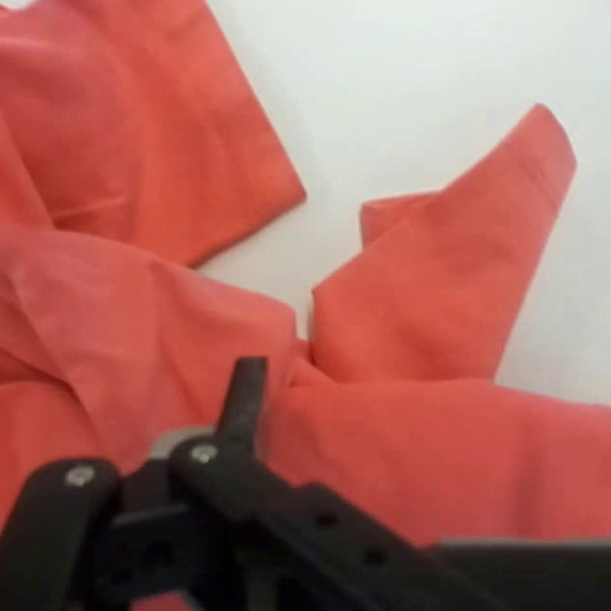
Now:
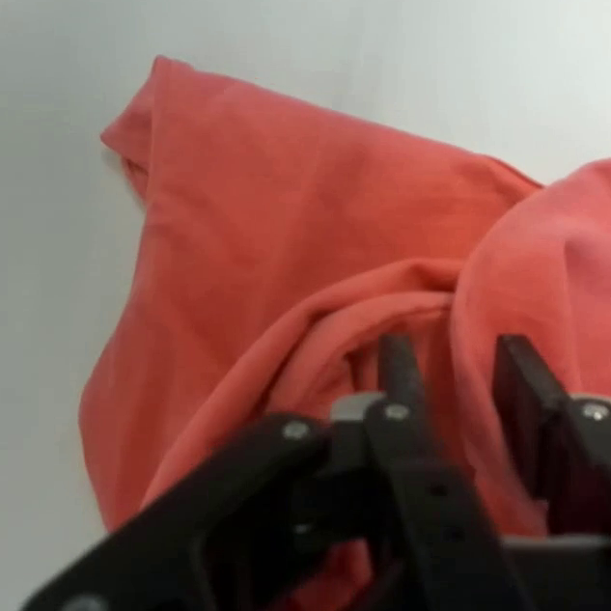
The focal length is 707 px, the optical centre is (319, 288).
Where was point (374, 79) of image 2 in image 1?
out of view
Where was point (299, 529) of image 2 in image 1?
on the gripper
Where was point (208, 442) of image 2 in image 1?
out of view
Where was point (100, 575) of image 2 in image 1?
on the gripper
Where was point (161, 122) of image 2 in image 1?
out of view
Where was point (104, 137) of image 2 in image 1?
out of view
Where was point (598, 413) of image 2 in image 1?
on the gripper
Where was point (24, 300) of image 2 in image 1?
out of view
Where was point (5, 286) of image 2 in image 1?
out of view
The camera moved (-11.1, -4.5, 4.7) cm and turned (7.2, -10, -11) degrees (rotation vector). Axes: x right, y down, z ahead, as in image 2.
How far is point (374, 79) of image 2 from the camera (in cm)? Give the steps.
Same point in image 1: out of view, so can't triangulate
Depth by eye ~ 25.9 cm
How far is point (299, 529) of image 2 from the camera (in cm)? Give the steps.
Same point in image 1: it moves with the camera, so can't triangulate
Depth by eye ~ 12.0 cm
